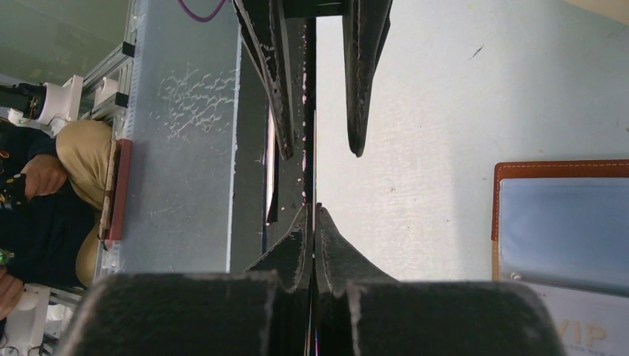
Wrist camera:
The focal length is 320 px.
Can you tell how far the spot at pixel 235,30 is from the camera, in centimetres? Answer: approx. 47.7 cm
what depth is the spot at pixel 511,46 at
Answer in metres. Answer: approx. 0.246 m
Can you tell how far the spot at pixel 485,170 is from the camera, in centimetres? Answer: approx. 24.4 cm
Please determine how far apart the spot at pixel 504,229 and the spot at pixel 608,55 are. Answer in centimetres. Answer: approx. 13.3 cm
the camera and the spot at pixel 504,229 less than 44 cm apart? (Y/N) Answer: Y
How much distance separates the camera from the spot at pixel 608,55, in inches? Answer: approx. 8.2 in
